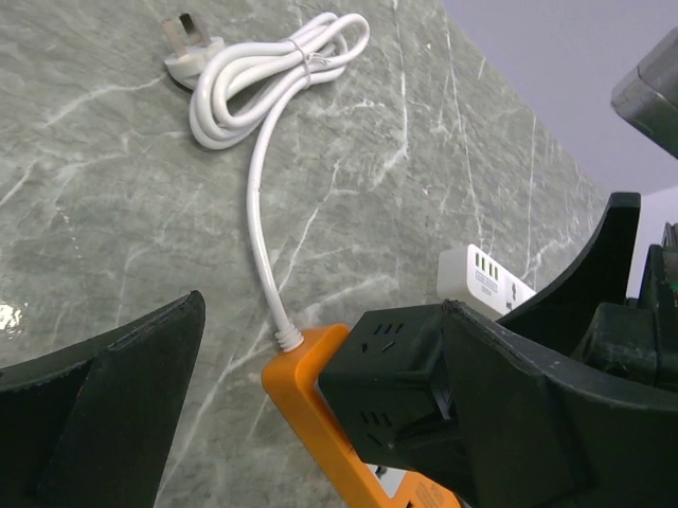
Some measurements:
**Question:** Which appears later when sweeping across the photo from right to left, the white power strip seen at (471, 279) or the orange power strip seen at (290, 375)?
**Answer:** the orange power strip

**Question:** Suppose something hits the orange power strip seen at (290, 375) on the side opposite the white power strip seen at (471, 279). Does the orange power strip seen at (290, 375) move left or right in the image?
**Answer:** right

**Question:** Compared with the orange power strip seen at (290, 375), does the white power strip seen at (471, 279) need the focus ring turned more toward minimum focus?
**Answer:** no

